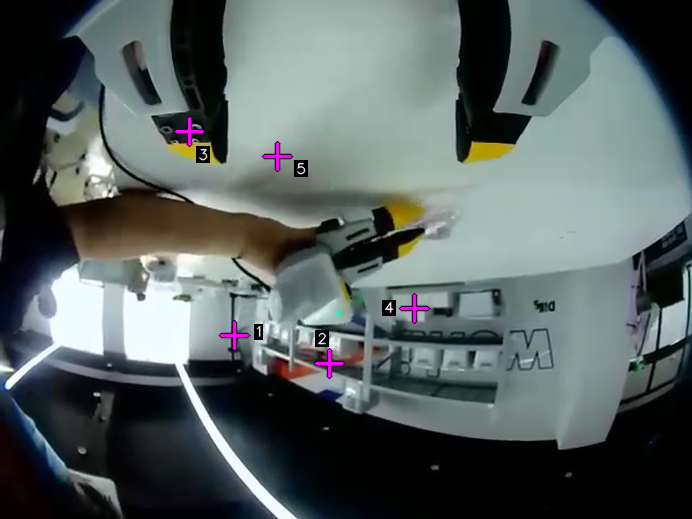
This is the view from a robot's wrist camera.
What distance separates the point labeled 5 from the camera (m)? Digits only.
0.20

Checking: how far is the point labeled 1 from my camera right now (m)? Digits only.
1.99

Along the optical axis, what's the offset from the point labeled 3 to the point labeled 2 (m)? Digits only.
3.19

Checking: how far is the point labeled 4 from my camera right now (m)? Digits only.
2.39

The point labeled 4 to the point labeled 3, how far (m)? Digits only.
2.55

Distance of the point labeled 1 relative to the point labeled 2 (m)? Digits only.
1.76

